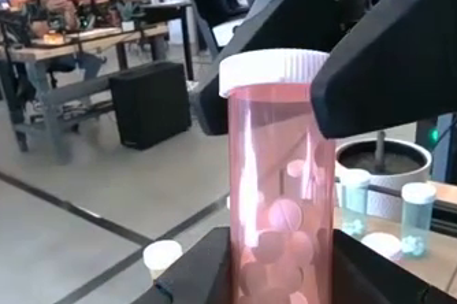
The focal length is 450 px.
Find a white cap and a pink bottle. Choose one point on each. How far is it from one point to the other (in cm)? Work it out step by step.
White cap: at (290, 66), depth ≈ 9.0 cm
Pink bottle: at (282, 154), depth ≈ 9.3 cm
Difference in the image plane ≈ 1.8 cm
Depth difference = 9.3 − 9.0 = 0.3 cm
Straight-line distance = √(difference in the image plane² + depth difference²) = √(1.8² + 0.3²) = 1.8 cm
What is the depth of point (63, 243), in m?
2.338
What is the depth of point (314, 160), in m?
0.094
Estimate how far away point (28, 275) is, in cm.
209.0
